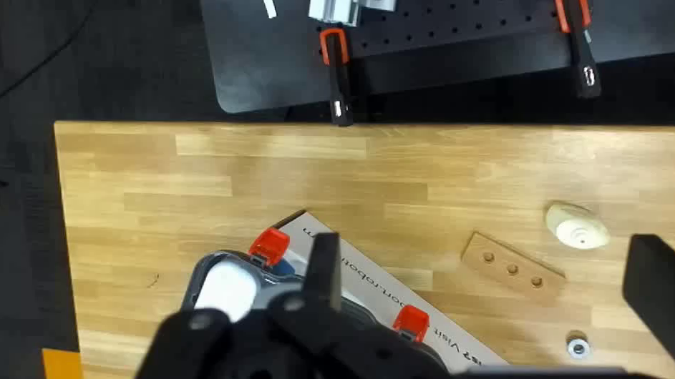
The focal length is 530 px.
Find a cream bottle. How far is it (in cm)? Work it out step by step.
Location: (577, 225)
Edge pixels: (544, 216), (610, 238)
Size in pixels = √((610 − 544)² + (238 − 216)²) = 70 px
Physical size ≈ 7.0 cm
Depth = focal length × physical size ÷ size in pixels = 530 × 7.0 ÷ 70 = 53.0 cm
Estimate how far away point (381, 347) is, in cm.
9.3
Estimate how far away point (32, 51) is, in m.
1.64
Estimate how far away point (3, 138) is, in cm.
173.4
